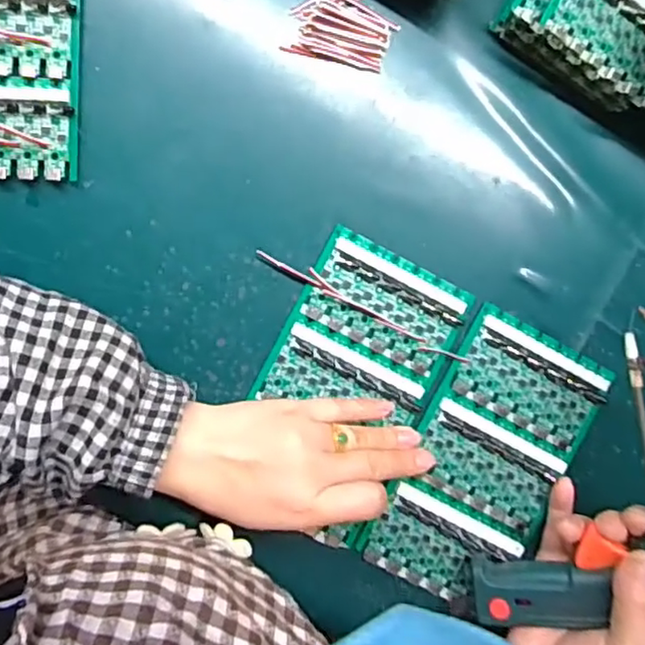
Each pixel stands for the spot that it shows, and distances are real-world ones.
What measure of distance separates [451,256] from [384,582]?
223mm

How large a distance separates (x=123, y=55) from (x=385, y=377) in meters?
0.27

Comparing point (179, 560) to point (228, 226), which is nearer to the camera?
point (179, 560)

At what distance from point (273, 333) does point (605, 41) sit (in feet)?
0.92

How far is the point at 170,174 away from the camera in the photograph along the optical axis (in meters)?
0.38

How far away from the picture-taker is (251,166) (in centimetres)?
38.8

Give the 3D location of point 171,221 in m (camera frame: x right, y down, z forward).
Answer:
(-0.098, -0.066, 0.387)

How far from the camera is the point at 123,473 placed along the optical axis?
1.134 feet

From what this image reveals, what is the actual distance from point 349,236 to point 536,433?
184 mm

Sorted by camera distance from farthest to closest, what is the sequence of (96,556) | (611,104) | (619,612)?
(611,104), (619,612), (96,556)

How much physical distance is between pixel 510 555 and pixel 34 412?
31.2 cm

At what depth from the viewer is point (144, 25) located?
14.71 inches

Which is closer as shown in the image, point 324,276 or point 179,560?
point 179,560

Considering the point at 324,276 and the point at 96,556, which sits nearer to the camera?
the point at 96,556

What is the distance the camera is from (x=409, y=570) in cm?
42.4

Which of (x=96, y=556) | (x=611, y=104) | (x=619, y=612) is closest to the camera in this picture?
(x=96, y=556)

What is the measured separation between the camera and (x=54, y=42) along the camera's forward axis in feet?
1.18

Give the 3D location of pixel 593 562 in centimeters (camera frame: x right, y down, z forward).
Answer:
(15.8, 13.9, 37.4)

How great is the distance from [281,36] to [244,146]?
0.08 meters

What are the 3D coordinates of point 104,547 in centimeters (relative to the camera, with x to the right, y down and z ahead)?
(-10.8, 11.1, 31.5)

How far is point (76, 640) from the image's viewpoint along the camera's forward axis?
244 mm

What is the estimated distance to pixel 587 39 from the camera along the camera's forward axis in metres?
0.36

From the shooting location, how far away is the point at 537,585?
1.265 feet
